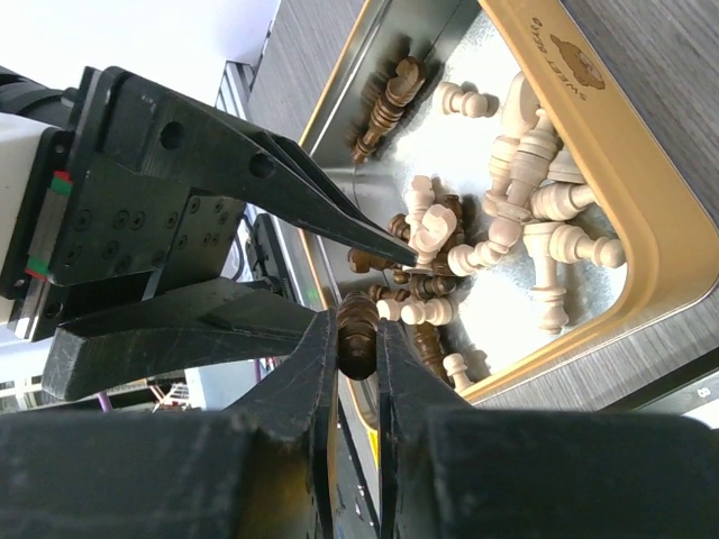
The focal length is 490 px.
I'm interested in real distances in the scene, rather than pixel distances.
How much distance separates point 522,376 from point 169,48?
21.44 inches

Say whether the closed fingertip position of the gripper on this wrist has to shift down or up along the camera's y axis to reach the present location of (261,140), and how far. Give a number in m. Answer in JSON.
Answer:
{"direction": "up", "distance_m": 0.064}

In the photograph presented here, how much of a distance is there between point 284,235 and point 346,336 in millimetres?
352

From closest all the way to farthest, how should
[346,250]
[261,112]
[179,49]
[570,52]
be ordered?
[570,52] < [346,250] < [261,112] < [179,49]

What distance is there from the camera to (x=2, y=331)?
0.36 m

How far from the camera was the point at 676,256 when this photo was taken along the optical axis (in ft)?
0.46

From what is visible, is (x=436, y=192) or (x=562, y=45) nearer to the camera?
(x=562, y=45)

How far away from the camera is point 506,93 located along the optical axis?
0.23 metres

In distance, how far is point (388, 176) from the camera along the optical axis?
31.8cm

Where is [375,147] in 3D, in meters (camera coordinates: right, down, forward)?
(0.011, -0.081, 0.322)

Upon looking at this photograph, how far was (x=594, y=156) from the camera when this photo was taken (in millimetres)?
144

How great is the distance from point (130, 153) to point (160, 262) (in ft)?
0.18

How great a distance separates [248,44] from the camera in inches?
22.76

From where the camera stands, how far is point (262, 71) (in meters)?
0.50

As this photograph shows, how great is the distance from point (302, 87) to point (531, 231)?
0.29 meters

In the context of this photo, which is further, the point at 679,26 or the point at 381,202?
the point at 381,202

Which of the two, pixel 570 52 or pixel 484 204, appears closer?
pixel 570 52

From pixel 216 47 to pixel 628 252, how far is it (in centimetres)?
56.2

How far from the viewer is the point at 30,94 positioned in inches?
6.51

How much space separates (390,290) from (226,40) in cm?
42.0

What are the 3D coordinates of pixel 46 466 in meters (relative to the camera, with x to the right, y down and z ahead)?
(-0.021, 0.013, 0.032)

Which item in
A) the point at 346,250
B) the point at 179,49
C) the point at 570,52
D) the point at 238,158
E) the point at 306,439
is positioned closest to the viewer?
the point at 306,439

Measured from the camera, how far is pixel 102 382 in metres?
0.15

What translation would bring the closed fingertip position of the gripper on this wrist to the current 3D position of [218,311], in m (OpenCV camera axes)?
(-0.052, -0.002, 0.029)

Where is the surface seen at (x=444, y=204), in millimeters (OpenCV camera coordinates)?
(45, -34, 256)

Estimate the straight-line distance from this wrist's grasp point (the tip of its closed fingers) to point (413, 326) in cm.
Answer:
13.7

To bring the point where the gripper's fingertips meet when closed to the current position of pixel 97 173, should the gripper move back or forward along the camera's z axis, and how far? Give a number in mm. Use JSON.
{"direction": "back", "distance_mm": 19}
